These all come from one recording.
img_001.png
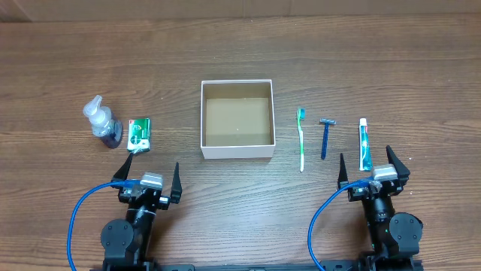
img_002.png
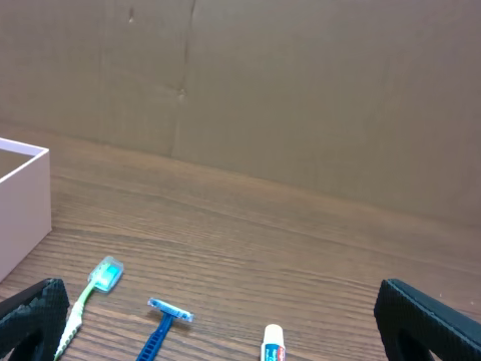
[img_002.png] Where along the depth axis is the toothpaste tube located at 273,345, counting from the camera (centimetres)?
28.1 cm.

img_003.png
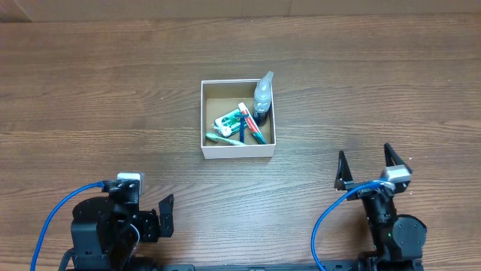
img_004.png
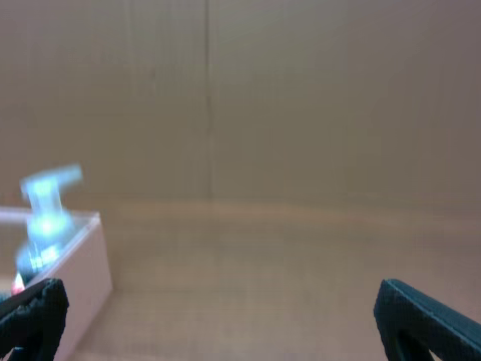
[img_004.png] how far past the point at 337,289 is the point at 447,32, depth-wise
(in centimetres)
11.2 cm.

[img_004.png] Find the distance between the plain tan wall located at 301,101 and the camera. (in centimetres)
57.8 cm.

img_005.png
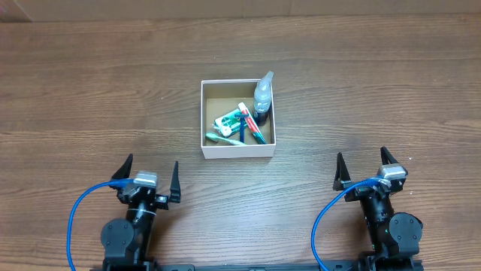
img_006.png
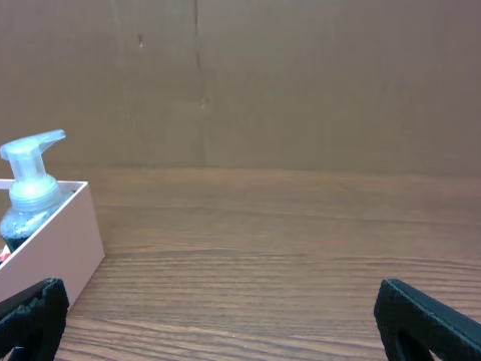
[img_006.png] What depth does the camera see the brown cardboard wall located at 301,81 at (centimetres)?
56.6 cm.

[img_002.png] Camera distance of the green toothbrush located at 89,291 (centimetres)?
29.6 cm.

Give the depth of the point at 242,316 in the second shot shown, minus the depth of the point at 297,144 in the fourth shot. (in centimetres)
-28.0 cm.

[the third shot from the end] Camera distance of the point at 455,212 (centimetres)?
62.0 cm.

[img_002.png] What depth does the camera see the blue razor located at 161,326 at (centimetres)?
28.5 cm.

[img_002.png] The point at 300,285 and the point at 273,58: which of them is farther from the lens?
The point at 273,58.

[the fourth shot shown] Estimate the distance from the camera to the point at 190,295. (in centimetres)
39.6 cm.

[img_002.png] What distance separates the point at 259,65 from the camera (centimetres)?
55.7 cm.

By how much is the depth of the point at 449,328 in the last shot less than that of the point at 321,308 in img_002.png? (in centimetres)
29.8 cm.

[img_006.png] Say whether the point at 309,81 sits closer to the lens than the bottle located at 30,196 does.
No.

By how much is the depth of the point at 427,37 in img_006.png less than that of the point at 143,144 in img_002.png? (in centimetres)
9.3 cm.

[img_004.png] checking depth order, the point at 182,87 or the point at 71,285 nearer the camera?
The point at 71,285.

